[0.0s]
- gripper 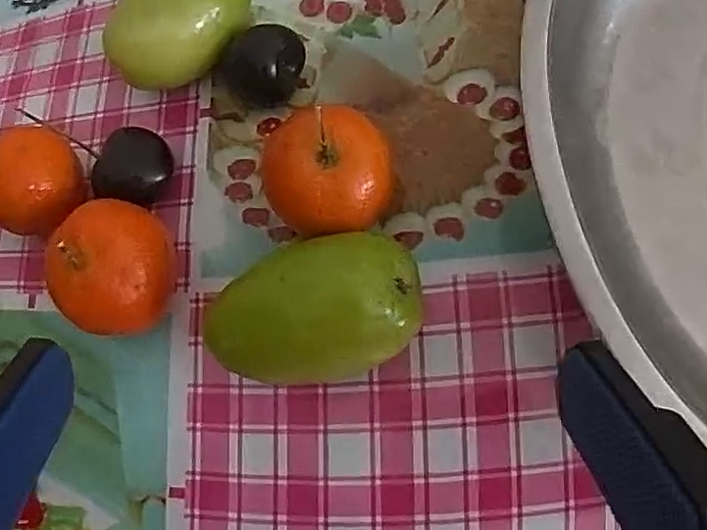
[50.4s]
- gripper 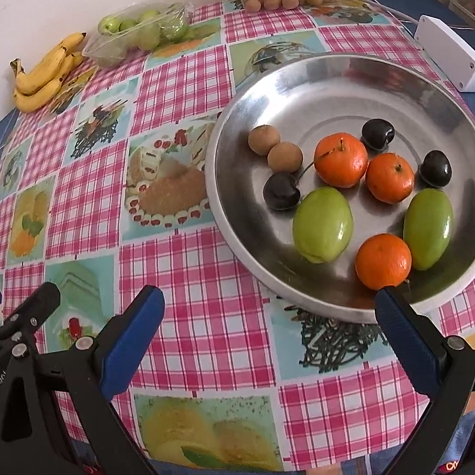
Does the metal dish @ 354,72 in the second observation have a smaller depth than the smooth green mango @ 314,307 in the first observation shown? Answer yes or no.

no

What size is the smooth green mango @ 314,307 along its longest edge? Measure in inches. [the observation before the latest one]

2.2 inches

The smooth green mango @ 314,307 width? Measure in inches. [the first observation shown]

1.4 inches

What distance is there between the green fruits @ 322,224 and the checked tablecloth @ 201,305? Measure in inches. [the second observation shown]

4.1 inches

